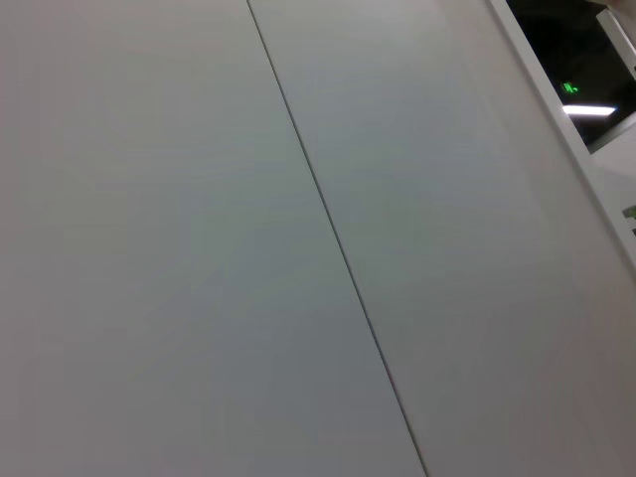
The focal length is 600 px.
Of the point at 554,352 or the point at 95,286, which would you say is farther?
the point at 554,352

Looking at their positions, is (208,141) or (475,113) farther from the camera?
(475,113)

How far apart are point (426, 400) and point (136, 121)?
43.5 cm

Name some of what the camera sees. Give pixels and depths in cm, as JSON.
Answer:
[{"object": "small green light", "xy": [568, 88], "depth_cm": 395.0}]

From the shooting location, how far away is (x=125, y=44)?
25.96 inches

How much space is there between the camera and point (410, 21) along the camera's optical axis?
93.9 centimetres

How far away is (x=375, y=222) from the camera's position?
0.74 meters

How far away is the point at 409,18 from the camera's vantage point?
941mm

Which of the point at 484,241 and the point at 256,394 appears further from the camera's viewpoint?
the point at 484,241

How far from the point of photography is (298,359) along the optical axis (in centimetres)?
61.5

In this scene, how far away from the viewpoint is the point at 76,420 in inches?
19.54

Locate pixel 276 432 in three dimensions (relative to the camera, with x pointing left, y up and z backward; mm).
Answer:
(46, -183, -574)

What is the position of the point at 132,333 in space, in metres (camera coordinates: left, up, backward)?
(0.173, -0.084, -0.544)

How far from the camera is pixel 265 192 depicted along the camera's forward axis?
2.213ft

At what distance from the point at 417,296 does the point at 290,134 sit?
0.25 m

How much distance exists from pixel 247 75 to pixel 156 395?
39.2cm

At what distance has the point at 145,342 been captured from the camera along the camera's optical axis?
547mm

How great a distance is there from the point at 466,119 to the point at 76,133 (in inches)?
22.10
